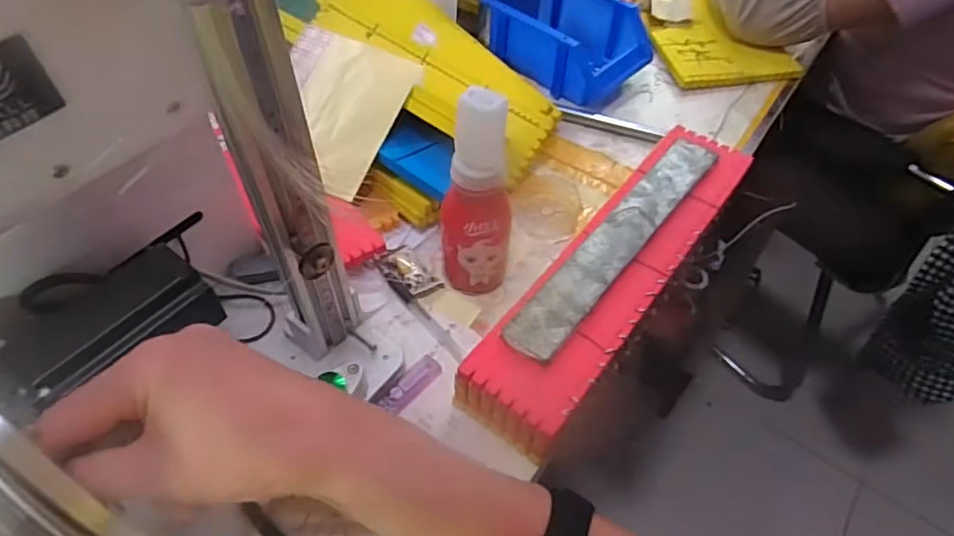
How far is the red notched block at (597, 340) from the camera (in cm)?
51.3
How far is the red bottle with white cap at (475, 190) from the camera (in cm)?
46.8
